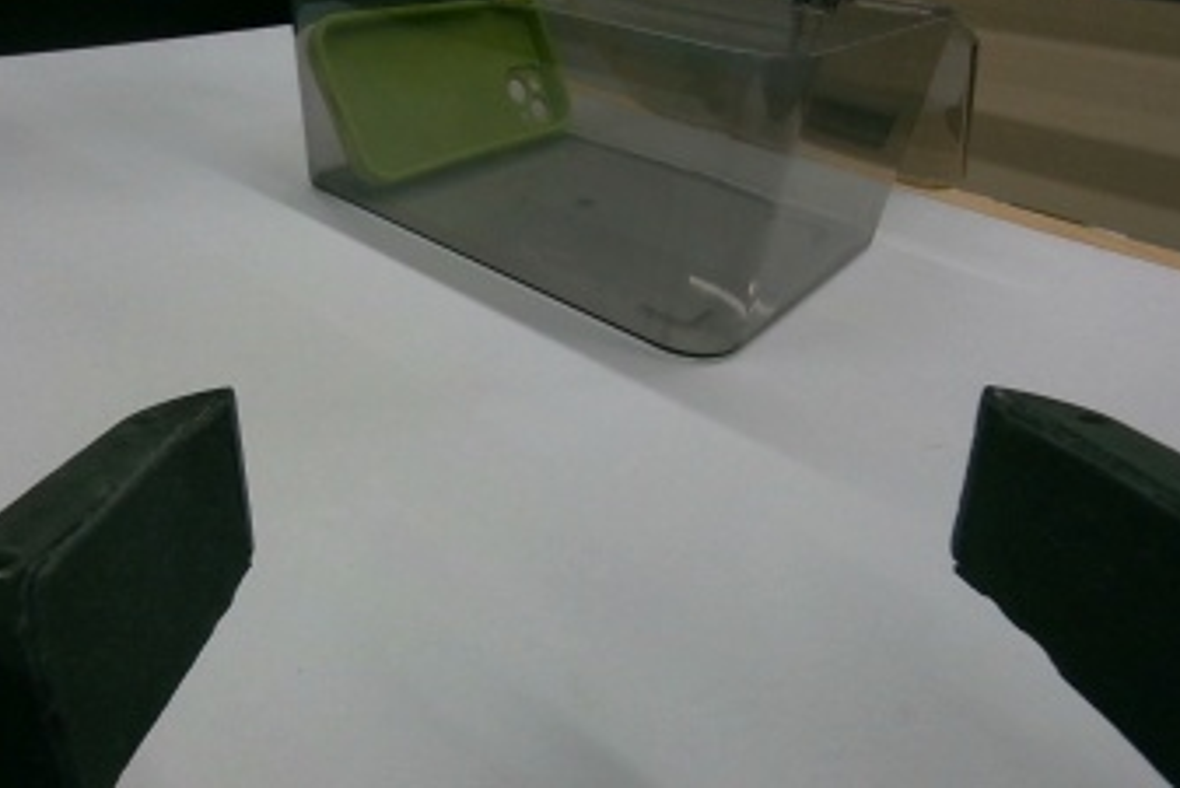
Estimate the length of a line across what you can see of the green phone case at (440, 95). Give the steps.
Actual size: about 5.6 cm
Edge pixels: (413, 4), (461, 162)
Size in pixels = sqrt((461 - 413)^2 + (162 - 4)^2) = 165 px
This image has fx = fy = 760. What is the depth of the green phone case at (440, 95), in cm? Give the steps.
Depth = focal length * actual size / size in pixels = 760 * 5.6 / 165 = 25.8 cm
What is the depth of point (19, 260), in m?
0.28
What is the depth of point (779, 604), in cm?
17.5
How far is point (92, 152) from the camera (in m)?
0.37
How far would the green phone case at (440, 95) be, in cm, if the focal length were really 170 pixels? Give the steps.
Depth = focal length * actual size / size in pixels = 170 * 5.6 / 165 = 5.8 cm
